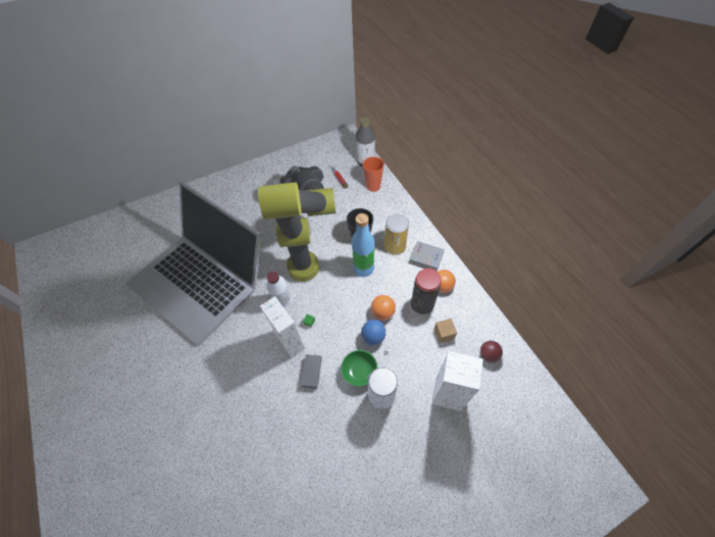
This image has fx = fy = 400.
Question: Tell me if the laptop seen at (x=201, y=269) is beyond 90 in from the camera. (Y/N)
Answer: N

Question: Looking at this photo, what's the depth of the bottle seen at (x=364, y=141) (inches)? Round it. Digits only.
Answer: 50

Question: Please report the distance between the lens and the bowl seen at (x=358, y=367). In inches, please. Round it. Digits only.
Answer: 39

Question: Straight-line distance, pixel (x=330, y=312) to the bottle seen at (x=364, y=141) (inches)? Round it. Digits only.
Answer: 23

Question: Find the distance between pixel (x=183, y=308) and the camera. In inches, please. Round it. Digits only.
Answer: 43

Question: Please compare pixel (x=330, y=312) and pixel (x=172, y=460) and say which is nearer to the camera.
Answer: pixel (x=172, y=460)

